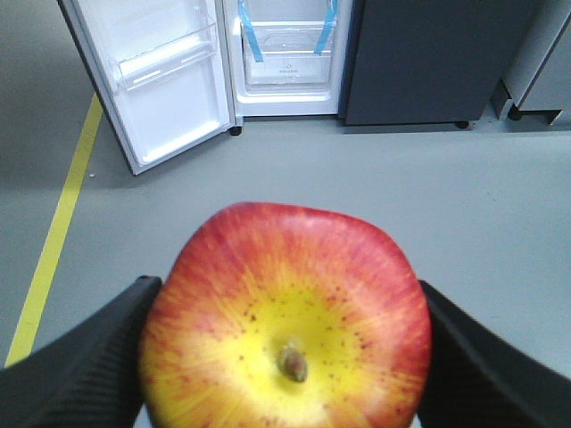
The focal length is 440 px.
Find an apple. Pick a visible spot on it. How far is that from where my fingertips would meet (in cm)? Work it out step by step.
Where the fingertips would meet: pixel (284, 310), depth: about 12.0 cm
Apple: pixel (288, 320), depth: about 9.6 cm
Forward = object depth - fingertip depth = 9.6 - 12.0 = -2.4 cm
Right of the fingertips: about 0.1 cm
Down from the fingertips: about -0.4 cm
Straight-line distance = sqrt(forward^2 + right^2 + down^2) = sqrt((-2.4)^2 + 0.1^2 + (-0.4)^2) = 2.4 cm
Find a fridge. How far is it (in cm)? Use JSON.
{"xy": [179, 69], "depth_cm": 121.6}
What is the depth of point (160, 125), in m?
1.316
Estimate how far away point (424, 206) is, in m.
1.383
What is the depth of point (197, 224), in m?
1.339
